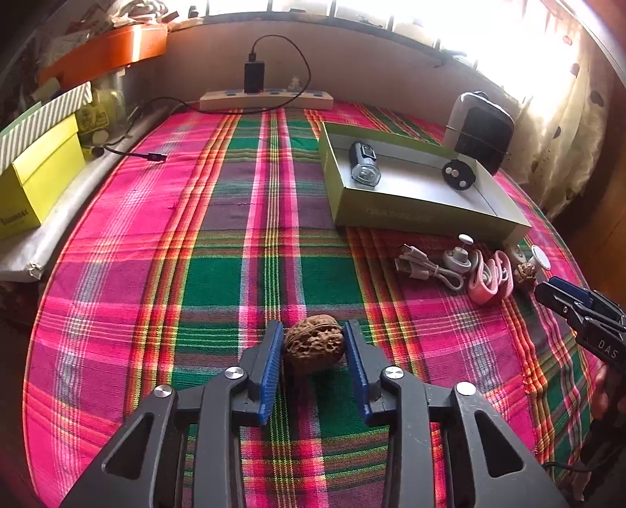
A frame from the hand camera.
Which has the larger depth value, the spot at (504, 207) or the spot at (132, 231)?
the spot at (504, 207)

Work out how far the spot at (132, 231) is from the spot at (135, 190).
roughly 0.065 metres

Please compare the spot at (500, 307) and the spot at (243, 374) and say which is nearer to the camera.
the spot at (243, 374)

